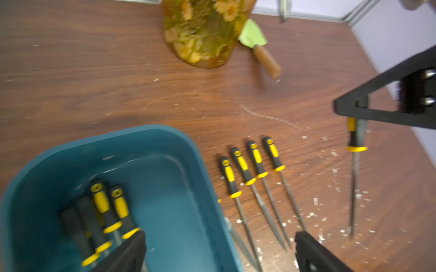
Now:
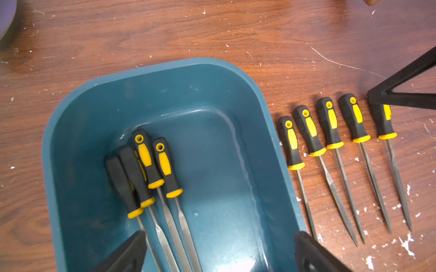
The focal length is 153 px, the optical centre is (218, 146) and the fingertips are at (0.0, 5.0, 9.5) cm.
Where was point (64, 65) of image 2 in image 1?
[18, 124]
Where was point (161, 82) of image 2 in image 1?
[116, 142]
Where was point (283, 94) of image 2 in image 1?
[221, 139]
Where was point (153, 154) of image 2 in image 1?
[110, 200]
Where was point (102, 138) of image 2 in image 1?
[58, 192]
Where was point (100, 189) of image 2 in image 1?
[53, 241]
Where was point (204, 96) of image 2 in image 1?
[156, 147]
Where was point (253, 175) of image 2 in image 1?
[201, 207]
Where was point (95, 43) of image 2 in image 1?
[54, 104]
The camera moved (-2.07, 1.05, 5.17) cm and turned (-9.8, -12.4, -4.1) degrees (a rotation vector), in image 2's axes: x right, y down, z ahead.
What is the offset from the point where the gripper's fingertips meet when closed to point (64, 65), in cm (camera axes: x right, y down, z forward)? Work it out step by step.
Match in image 1: (18, 124)
Lens distortion: small, but non-square pixels can throw off triangulation
Estimated depth ≈ 17.9 cm
Right of the camera ≈ -18.0 cm
Down from the camera ≈ -9.0 cm
Offset = (right, down, depth) - fingertips = (-18.0, -9.0, 17.9) - (0.0, 5.0, 9.5) = (-18.0, -14.0, 8.4) cm
If I closed now, would that point be between the fingertips? no
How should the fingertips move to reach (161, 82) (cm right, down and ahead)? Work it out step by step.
Match in image 1: (116, 142)
Lens distortion: small, but non-square pixels can throw off triangulation
Estimated depth ≈ 13.7 cm
Right of the camera ≈ -5.1 cm
Down from the camera ≈ -5.5 cm
Offset = (right, down, depth) - fingertips = (-5.1, -5.5, 13.7) - (0.0, 5.0, 9.5) = (-5.1, -10.5, 4.2) cm
If I closed now, would that point be between the fingertips? no
